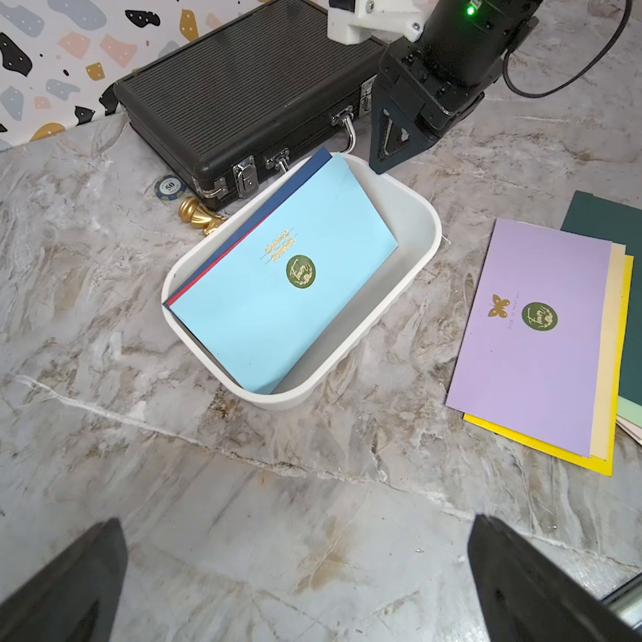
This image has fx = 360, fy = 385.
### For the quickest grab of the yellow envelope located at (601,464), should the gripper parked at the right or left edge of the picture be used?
right

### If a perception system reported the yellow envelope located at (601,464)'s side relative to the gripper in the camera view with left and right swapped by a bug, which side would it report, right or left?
left

